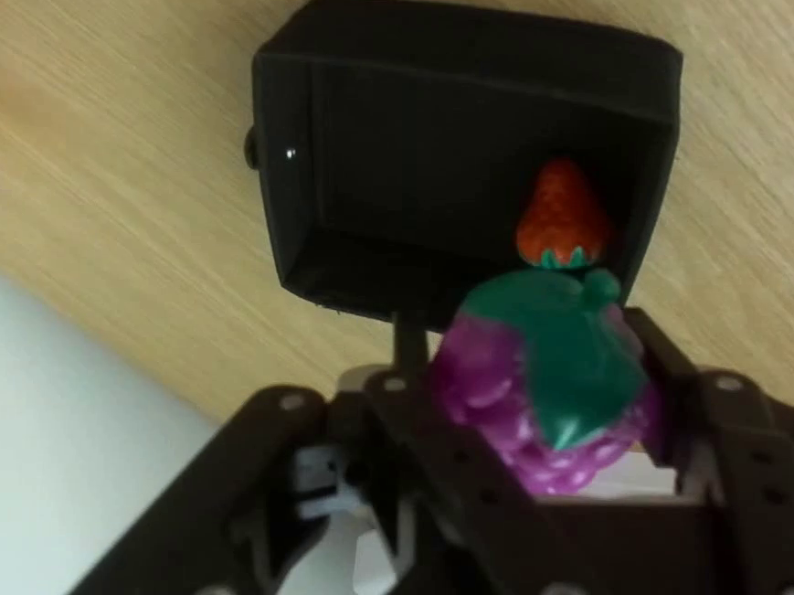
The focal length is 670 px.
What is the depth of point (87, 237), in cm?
48.9
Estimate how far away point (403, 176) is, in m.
0.360
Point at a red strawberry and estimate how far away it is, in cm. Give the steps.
Location: (562, 215)
Endpoints: (528, 202), (610, 236)
Size in the image = √((610 − 528)² + (236 − 202)²) = 89 px
Real size ≈ 4.2 cm
Depth = focal length × real size ÷ size in the image = 670 × 4.2 ÷ 89 = 31.6 cm
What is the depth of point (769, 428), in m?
0.106
